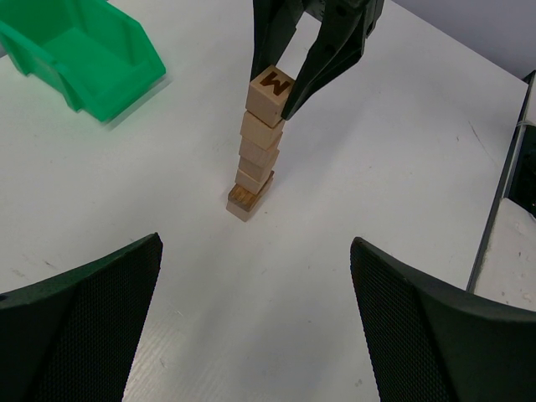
> The block at 269,92: which way does the green bin at 94,54 have to move to get there, right or left?
Right.
> does moving the green bin at 94,54 to the block at 269,92 mean bringing it closer to the camera or farther from the camera?
Closer.
> Is the block at 269,92 too wide to fit between the fingers when they open to 16 millimetres? Answer yes or no.
Yes.
